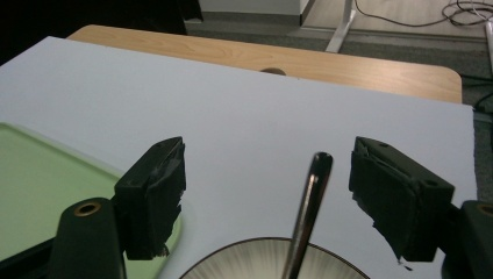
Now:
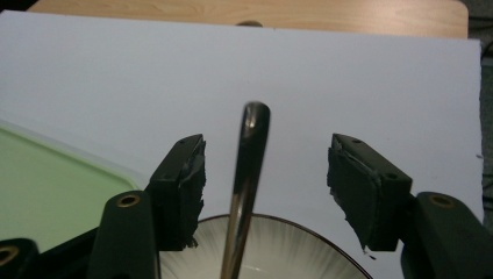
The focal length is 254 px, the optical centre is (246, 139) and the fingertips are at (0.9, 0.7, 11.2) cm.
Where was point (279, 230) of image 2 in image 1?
[310, 254]
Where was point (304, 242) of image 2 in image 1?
[331, 267]
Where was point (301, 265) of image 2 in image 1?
out of view
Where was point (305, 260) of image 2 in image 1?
out of view
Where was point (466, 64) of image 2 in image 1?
[462, 124]
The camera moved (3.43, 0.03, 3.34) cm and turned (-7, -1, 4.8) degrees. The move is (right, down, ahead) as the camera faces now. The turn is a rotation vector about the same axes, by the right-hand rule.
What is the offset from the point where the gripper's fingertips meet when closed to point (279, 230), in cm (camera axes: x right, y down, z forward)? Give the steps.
In image 1: (310, 254)
Lens distortion: small
Without the rotation = (310, 254) rotated by (7, 1, -4.8) degrees = (320, 213)
Shift in x = 320 − 279 = 41 px
Pixels from centre = 320 − 246 = 74 px
Depth = (focal length × move right − pixels from centre × move ahead) / shift = (254 × 3.43 − 74 × 3.34) / 41 = (871.22 − 247.16) / 41 = 624.06 / 41 = 15.2 cm
Right of the camera = (x − centre x) × depth / focal length = (279 − 246) × 15.2 / 254 = 2.0 cm
Down from the camera = (y − centre y) × depth / focal length = (230 − 139) × 15.2 / 254 = 5.4 cm
From the fingertips = (right, down, depth) − fingertips = (2.0, 5.4, 15.2) − (0.9, 0.7, 11.2) = (1.1, 4.7, 4.0) cm
Between the fingers? no
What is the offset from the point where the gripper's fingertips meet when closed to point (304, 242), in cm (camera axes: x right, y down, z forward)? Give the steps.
In image 1: (331, 267)
Lens distortion: small
Without the rotation = (331, 267) rotated by (7, 1, -4.8) degrees = (340, 224)
Shift in x = 340 − 304 = 36 px
Pixels from centre = 340 − 246 = 94 px
Depth = (focal length × move right − pixels from centre × move ahead) / shift = (254 × 3.43 − 94 × 3.34) / 36 = (871.22 − 313.96) / 36 = 557.26 / 36 = 15.5 cm
Right of the camera = (x − centre x) × depth / focal length = (304 − 246) × 15.5 / 254 = 3.5 cm
Down from the camera = (y − centre y) × depth / focal length = (242 − 139) × 15.5 / 254 = 6.3 cm
From the fingertips = (right, down, depth) − fingertips = (3.5, 6.3, 15.5) − (0.9, 0.7, 11.2) = (2.6, 5.6, 4.3) cm
Between the fingers? no
